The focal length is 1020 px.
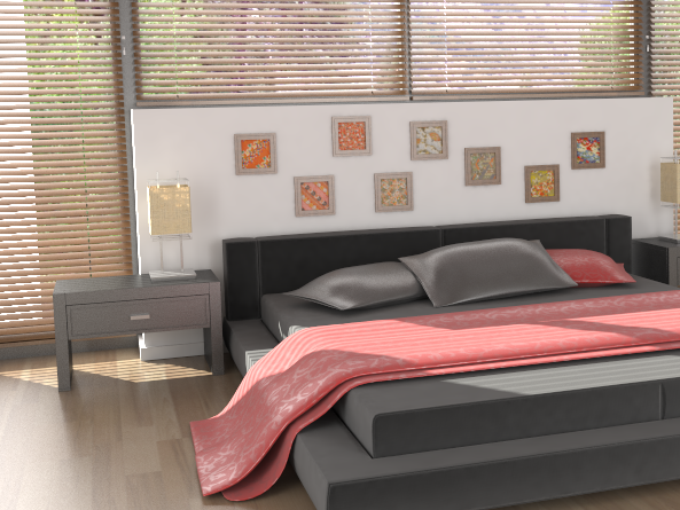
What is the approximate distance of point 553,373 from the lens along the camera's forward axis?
10.6 feet

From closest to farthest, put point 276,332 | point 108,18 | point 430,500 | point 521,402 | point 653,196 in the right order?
point 430,500 < point 521,402 < point 276,332 < point 108,18 < point 653,196

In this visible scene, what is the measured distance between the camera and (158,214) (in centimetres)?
466

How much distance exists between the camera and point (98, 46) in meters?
5.07

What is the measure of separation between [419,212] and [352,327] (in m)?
1.47

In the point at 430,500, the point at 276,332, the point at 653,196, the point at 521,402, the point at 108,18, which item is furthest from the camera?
the point at 653,196

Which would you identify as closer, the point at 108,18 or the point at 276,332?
the point at 276,332

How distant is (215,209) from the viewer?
501 cm

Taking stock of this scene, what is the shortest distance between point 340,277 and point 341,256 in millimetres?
521

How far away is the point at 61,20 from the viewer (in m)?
5.01

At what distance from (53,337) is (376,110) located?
1948 millimetres

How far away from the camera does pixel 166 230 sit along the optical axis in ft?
15.3

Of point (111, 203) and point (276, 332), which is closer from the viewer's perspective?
point (276, 332)

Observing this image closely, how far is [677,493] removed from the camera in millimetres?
2994

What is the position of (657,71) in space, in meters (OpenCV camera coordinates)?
(1.87, -1.08, 5.82)

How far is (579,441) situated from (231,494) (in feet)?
3.49

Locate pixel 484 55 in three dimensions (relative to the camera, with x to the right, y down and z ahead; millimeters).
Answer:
(802, -1111, 5572)

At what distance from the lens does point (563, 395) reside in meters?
3.02

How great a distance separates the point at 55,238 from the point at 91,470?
1963 mm

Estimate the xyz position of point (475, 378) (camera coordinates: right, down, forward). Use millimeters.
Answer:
(428, 391, 3212)

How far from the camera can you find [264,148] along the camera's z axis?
16.5 ft

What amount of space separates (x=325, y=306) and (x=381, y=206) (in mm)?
856

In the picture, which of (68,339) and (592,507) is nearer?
(592,507)
